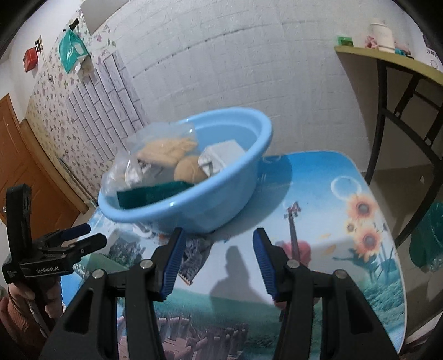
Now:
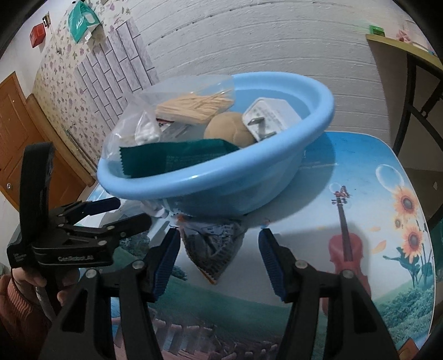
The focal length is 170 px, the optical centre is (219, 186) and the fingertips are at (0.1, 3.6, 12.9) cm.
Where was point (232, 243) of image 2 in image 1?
[199, 253]
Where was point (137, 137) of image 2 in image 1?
[126, 179]
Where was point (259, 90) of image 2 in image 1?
[221, 126]
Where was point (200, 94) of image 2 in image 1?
[171, 139]
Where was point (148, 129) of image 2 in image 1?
[133, 174]
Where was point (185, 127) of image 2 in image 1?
[161, 168]
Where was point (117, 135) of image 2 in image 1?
[112, 177]
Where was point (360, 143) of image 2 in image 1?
[319, 160]
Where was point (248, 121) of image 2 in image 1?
[202, 164]
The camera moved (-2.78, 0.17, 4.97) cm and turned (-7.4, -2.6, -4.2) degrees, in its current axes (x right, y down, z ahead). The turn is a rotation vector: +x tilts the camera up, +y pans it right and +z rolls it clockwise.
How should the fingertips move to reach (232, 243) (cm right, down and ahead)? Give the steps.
Same point in image 1: (199, 253)
Lens distortion: small
Corrected for the turn = (199, 253) rotated by (7.4, 2.6, 4.2) degrees = (204, 227)
Parallax in x = 204 - 232 = -28 px
Pixels from centre = 204 - 219 = -15 px
Depth = (focal length * move right - pixels from centre * move ahead) / parallax = (170 * (-2.78) - (-15) * 4.97) / (-28) = (-472.6 - (-74.55)) / (-28) = -398.05 / (-28) = 14.2 cm
Right of the camera = (x - centre x) * depth / focal length = (232 - 219) * 14.2 / 170 = 1.1 cm
Down from the camera = (y - centre y) * depth / focal length = (243 - 186) * 14.2 / 170 = 4.8 cm
From the fingertips = (right, down, depth) - fingertips = (1.1, 4.8, 14.2) - (0.1, 3.6, 12.9) = (1.0, 1.2, 1.3) cm
Between the fingers? maybe
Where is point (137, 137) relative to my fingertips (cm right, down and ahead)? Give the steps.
Same point in image 1: (126, 179)
Lens distortion: too large to triangulate
Depth: about 11.5 cm
Right of the camera: about -6.2 cm
Down from the camera: about -3.7 cm
From the fingertips = (right, down, depth) - fingertips = (-6.2, -3.7, 11.5) - (0.1, 3.6, 12.9) = (-6.3, -7.3, -1.4) cm
Between the fingers? no
